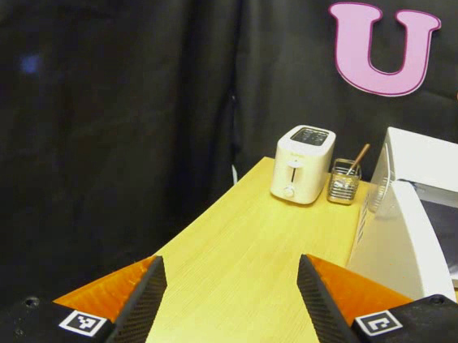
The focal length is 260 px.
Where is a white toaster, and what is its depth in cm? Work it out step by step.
Location: (302, 165)
Opposite edges: (275, 159), (327, 170)
Span in pixels = √((327 − 275)² + (170 − 159)²) = 53 px
True span ≈ 12.6 cm
Depth = focal length × true span / span in pixels = 260 × 12.6 / 53 = 61.8 cm
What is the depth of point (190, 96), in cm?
70.9
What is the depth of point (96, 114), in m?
0.461
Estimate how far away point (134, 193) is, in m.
0.585
